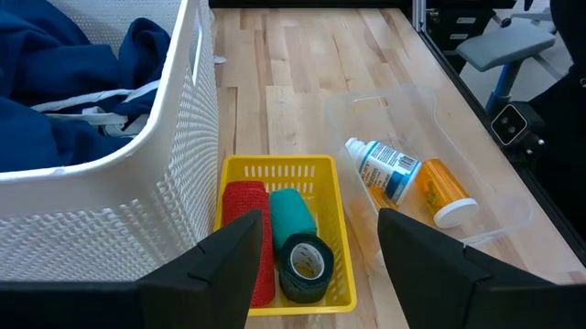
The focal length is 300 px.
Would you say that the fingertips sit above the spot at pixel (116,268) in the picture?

yes

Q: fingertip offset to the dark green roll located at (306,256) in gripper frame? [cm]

left by 0.1, then down by 10.6, then forward by 12.1

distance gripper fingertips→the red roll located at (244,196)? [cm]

16.8

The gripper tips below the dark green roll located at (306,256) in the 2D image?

no

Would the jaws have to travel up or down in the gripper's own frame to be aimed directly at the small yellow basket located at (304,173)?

down

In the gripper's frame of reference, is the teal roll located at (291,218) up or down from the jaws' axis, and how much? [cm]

down by 8.5

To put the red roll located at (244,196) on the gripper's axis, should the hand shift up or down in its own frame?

down

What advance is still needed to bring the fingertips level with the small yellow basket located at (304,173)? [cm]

21.3

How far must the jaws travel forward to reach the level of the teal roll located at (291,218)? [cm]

15.2

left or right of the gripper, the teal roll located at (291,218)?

left

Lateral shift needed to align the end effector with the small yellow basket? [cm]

left by 0.1

